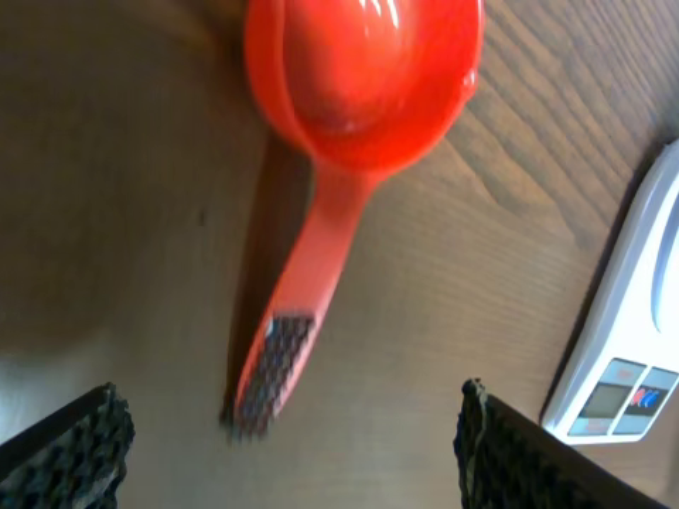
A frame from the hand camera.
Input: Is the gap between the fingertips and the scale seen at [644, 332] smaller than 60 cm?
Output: Yes.
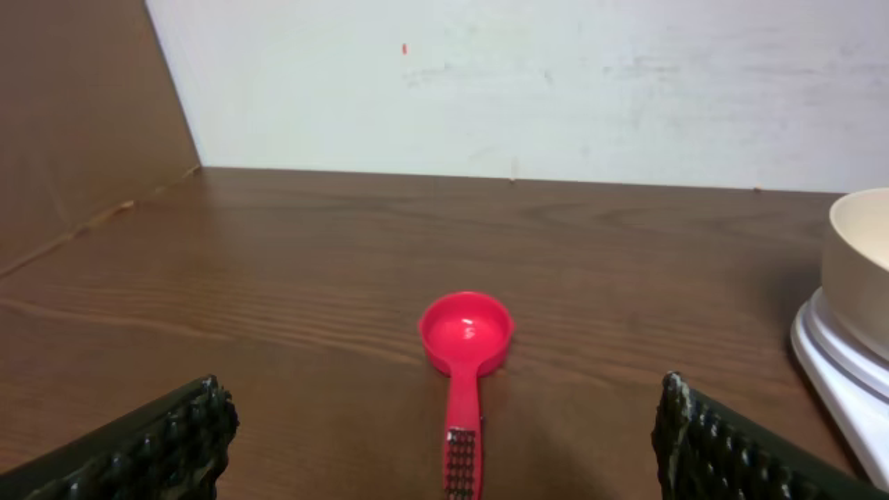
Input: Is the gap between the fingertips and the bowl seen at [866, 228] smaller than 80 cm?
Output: Yes.
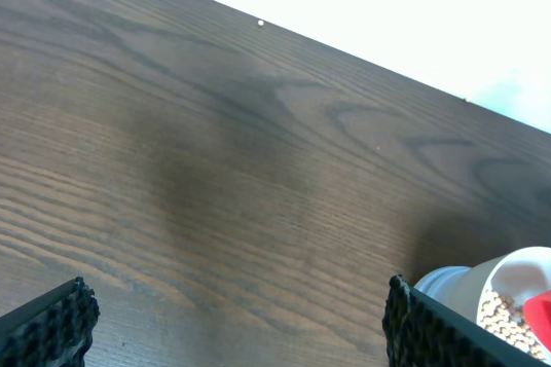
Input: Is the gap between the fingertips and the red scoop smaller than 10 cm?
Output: No.
